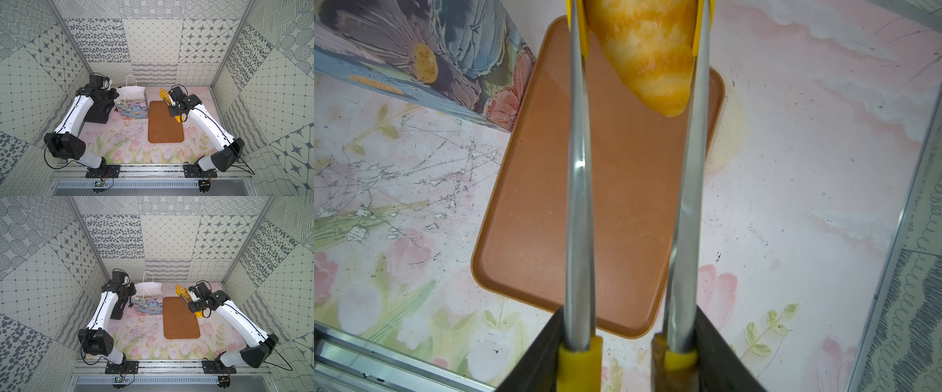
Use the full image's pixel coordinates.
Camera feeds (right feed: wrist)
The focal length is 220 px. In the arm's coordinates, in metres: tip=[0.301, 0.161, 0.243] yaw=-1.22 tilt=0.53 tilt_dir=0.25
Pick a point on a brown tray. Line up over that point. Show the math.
Brown tray: pixel (620, 220)
Going straight down, the gripper lands at: (617, 239)
Offset right in the image ~ 0.005 m
Offset up in the image ~ 0.026 m
Image right, in the arm's axes = (cos(yaw), sin(yaw)) = (cos(-1.22), sin(-1.22)) = (0.344, -0.939)
Image up, in the arm's axes = (-sin(yaw), cos(yaw)) = (0.939, 0.344)
Move = offset right * image right + offset up * image up = 0.005 * (0.344, -0.939) + 0.026 * (0.939, 0.344) = (0.026, 0.004) m
Target = tip + move = (0.301, 0.161) + (0.026, 0.004) = (0.327, 0.165) m
Distance to move = sqrt(0.026**2 + 0.004**2) = 0.026 m
Lined up before the move (within 0.02 m)? 0.026 >= 0.02, so no
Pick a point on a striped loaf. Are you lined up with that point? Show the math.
Striped loaf: pixel (649, 51)
Going straight down, the gripper lands at: (617, 239)
Offset right in the image ~ 0.009 m
Offset up in the image ~ 0.110 m
Image right, in the arm's axes = (cos(yaw), sin(yaw)) = (cos(-1.22), sin(-1.22)) = (0.344, -0.939)
Image up, in the arm's axes = (-sin(yaw), cos(yaw)) = (0.939, 0.344)
Move = offset right * image right + offset up * image up = 0.009 * (0.344, -0.939) + 0.110 * (0.939, 0.344) = (0.106, 0.029) m
Target = tip + move = (0.301, 0.161) + (0.106, 0.029) = (0.407, 0.190) m
Distance to move = sqrt(0.106**2 + 0.029**2) = 0.110 m
Lined up (within 0.02 m)? 0.110 >= 0.02, so no
